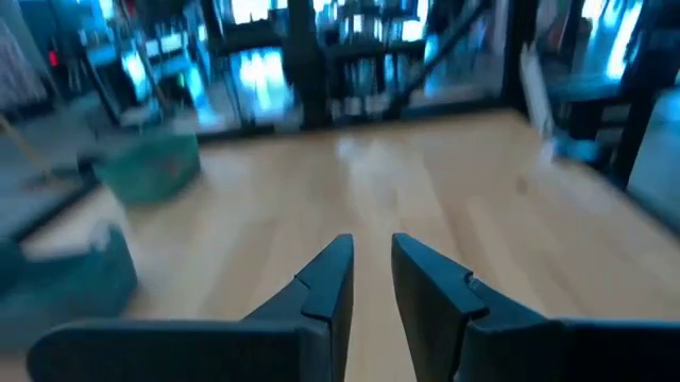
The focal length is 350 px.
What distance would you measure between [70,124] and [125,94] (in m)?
1.148

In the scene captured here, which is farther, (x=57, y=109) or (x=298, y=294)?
(x=57, y=109)

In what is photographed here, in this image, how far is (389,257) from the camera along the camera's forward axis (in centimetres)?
32.3

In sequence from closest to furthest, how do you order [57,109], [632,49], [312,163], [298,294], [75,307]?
1. [298,294]
2. [75,307]
3. [312,163]
4. [632,49]
5. [57,109]

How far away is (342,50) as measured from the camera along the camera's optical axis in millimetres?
604

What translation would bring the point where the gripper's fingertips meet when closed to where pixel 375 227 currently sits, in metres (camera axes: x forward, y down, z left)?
(0.256, 0.015, -0.025)

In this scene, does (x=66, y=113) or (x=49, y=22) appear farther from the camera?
(x=66, y=113)

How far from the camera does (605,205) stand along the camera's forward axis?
0.341 m

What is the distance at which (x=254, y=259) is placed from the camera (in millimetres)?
350

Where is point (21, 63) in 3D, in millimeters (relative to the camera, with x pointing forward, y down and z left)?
(3936, -1523, 3699)

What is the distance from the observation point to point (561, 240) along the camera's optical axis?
1.013 ft

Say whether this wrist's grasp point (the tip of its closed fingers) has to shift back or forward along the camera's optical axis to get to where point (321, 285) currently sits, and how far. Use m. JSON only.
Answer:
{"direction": "back", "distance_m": 0.039}

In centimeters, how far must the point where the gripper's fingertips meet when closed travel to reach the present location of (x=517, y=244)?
25.3

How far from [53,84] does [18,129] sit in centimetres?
108.9

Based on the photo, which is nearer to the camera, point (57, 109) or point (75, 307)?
point (75, 307)

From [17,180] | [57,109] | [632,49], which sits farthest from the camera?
[57,109]

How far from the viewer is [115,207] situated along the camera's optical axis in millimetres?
501

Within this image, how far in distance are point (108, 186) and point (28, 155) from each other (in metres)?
4.400

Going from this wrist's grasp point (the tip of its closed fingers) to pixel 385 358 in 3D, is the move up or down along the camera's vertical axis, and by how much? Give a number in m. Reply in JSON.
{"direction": "down", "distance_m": 0.093}

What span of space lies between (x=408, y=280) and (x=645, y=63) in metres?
0.729

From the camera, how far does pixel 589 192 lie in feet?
1.193

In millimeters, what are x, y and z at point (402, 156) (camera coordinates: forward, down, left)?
(506, -57, -87)

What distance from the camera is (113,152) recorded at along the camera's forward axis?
0.623 meters

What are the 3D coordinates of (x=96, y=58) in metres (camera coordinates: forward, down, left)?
(3.730, -1.493, 2.700)

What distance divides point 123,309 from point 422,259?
33.2 centimetres

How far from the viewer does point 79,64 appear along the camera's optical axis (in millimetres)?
3905

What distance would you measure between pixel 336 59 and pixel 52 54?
15.867ft
